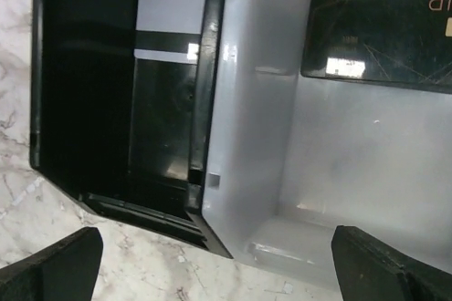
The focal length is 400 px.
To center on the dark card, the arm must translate right.
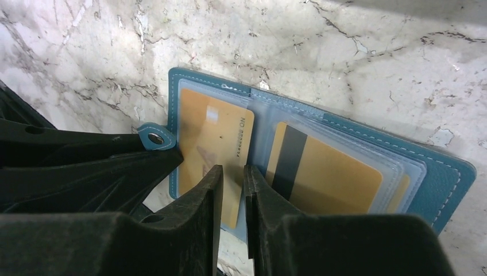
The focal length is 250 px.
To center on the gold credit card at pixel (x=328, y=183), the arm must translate right.
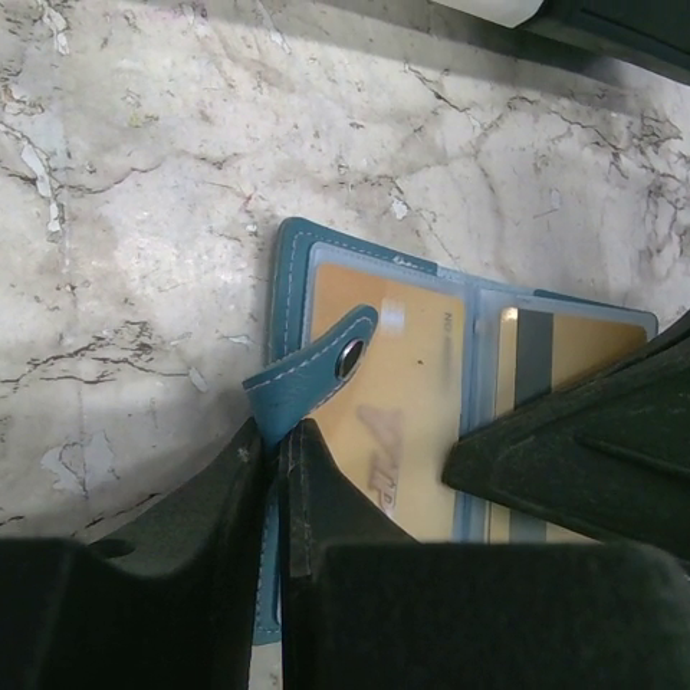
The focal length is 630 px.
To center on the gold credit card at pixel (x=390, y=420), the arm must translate right.
